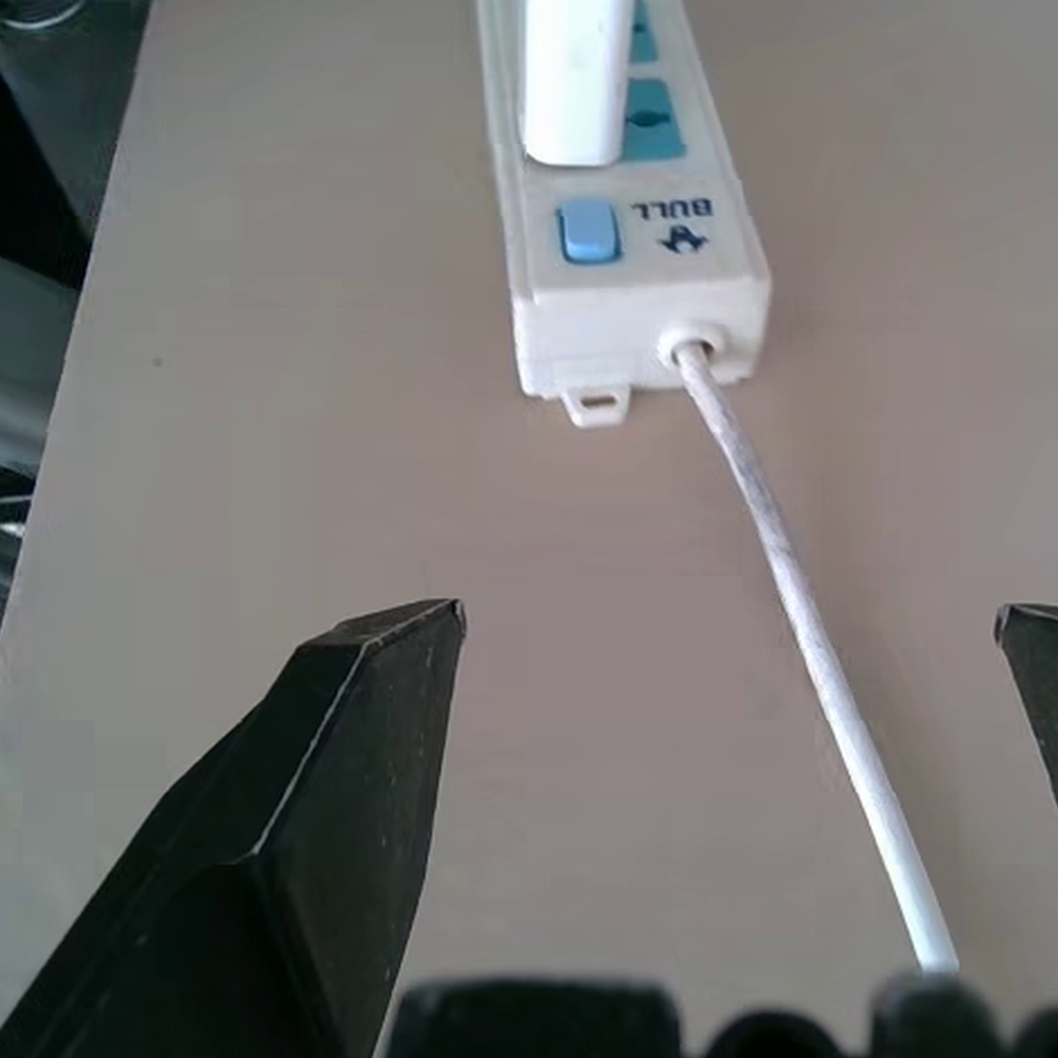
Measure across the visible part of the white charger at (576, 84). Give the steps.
Physical size ≈ 2.3 cm
Edges: (521, 84), (626, 84)
Size in pixels = 626 - 521 = 105 px
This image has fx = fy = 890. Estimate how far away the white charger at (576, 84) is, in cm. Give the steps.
Distance from the camera = focal length * physical size / size in pixels = 890 * 2.3 / 105 = 19.5 cm
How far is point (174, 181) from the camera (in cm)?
24.5
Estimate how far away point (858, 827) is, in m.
0.17
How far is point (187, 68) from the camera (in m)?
0.27
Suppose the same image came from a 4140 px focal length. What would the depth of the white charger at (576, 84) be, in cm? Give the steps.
Distance from the camera = focal length * physical size / size in pixels = 4140 * 2.3 / 105 = 90.7 cm
